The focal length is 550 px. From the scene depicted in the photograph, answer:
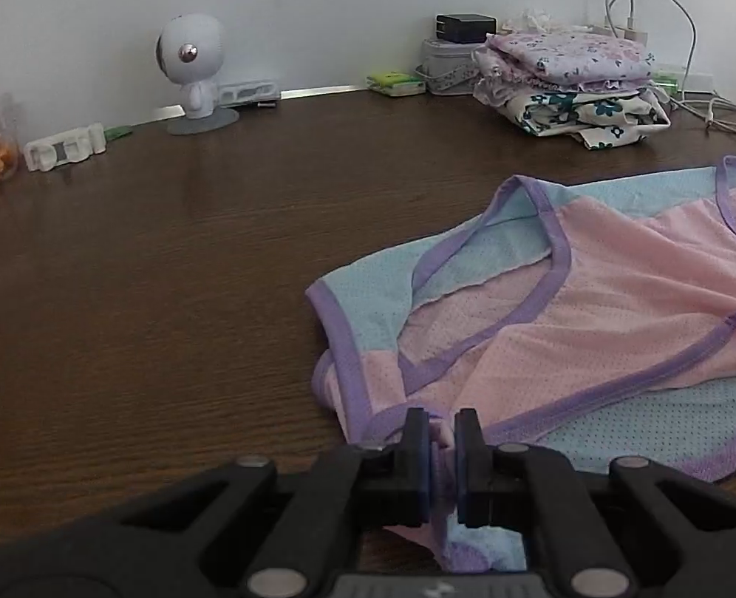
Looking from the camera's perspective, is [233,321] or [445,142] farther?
[445,142]

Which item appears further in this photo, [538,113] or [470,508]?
[538,113]

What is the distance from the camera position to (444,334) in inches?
10.02

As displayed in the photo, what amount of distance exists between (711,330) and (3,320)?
406mm

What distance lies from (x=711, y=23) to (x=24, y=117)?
1.02 meters

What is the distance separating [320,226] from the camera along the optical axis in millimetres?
358

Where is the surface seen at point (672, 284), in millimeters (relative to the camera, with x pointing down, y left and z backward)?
(-8, -162, -262)

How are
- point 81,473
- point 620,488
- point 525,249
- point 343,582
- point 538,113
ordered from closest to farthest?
point 343,582 < point 620,488 < point 81,473 < point 525,249 < point 538,113

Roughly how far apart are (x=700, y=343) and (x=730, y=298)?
0.05m

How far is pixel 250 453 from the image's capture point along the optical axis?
0.21 metres

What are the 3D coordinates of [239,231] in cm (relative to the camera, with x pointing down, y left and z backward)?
(-4.4, 8.7, -36.2)

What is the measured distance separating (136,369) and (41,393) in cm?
5.5

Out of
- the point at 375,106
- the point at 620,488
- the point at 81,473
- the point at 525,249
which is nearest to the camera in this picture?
the point at 620,488

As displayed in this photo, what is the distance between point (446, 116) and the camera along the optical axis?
0.55 metres

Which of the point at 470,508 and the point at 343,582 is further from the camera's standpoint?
the point at 470,508

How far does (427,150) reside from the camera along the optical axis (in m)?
0.47

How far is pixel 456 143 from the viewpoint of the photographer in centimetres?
47.8

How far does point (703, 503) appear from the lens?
0.238ft

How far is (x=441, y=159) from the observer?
1.470ft

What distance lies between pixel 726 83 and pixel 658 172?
0.54 meters

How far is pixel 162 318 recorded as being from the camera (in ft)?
0.94

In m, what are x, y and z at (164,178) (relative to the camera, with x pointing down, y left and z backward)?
(-0.105, 0.183, -0.459)

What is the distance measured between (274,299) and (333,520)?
22.4cm
